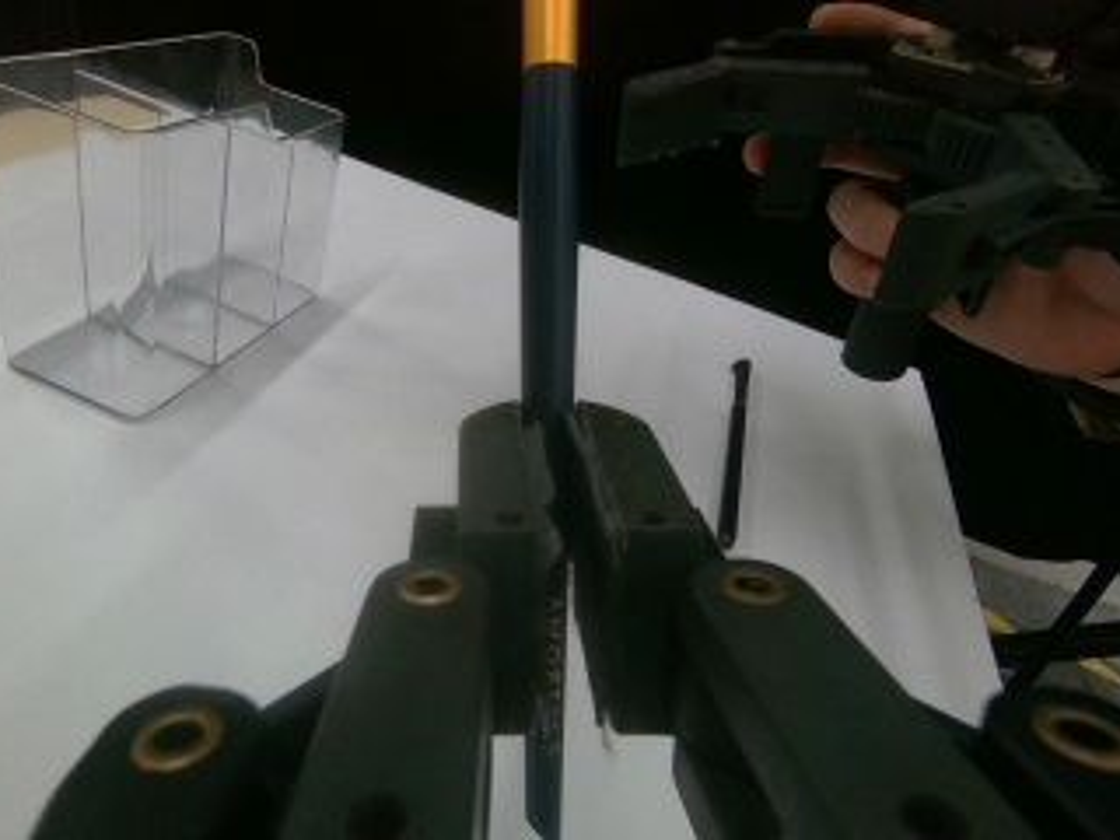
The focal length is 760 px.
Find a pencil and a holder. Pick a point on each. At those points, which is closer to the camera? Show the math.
Pencil: pixel (547, 225), depth ≈ 9.1 cm
Holder: pixel (155, 211), depth ≈ 22.3 cm
Depths: 9.1 < 22.3
Closer: pencil
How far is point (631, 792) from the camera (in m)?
0.197
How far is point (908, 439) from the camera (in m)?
0.391
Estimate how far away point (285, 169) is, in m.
0.278
